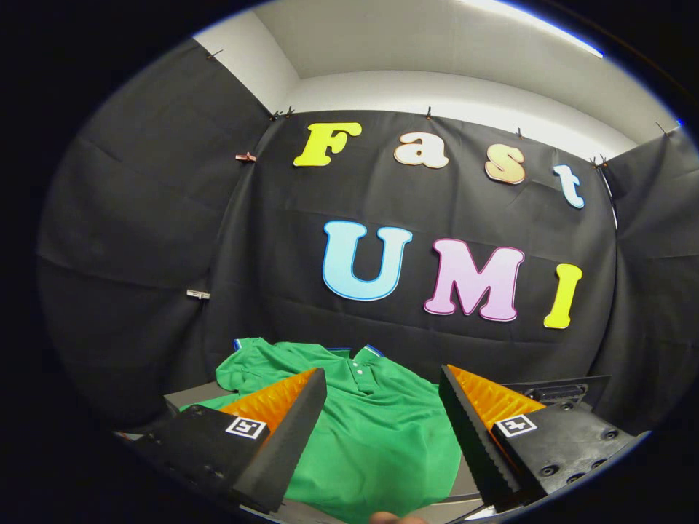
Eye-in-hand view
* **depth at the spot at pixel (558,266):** 0.714 metres
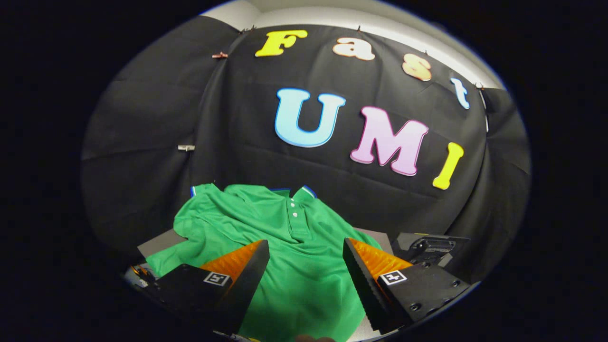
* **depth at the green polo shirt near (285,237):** 0.199 metres
